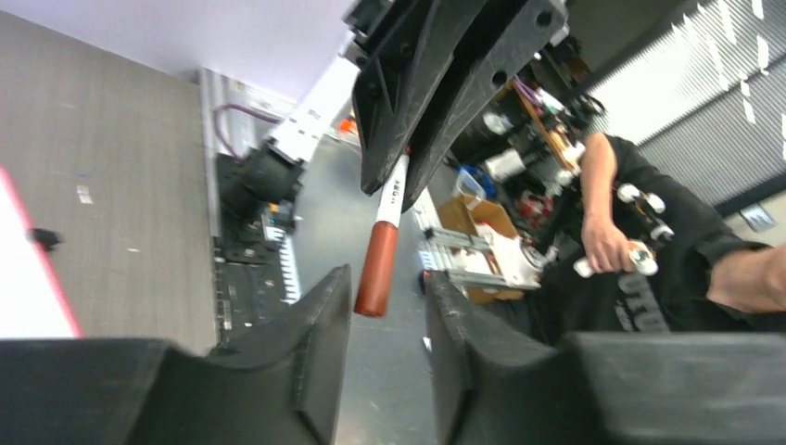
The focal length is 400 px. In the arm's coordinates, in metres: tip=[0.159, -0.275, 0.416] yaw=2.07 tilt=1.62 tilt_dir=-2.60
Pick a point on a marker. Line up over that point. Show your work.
Marker: pixel (380, 254)
Where the gripper would land: (383, 275)
Offset right in the picture ≈ -0.002 m
Offset up in the picture ≈ 0.009 m
Picture right, in the arm's axes = (cos(yaw), sin(yaw)) = (cos(2.07), sin(2.07)) = (-0.479, 0.878)
Picture up, in the arm's axes = (-sin(yaw), cos(yaw)) = (-0.878, -0.479)
Move = offset right × picture right + offset up × picture up = -0.002 × (-0.479, 0.878) + 0.009 × (-0.878, -0.479) = (-0.007, -0.006) m
Target = tip + move = (0.159, -0.275) + (-0.007, -0.006) = (0.152, -0.281) m
Distance to move = √((-0.007)² + (-0.006)²) = 0.009 m
Lined up before moving (within 0.02 m)? 0.009 < 0.02, so yes
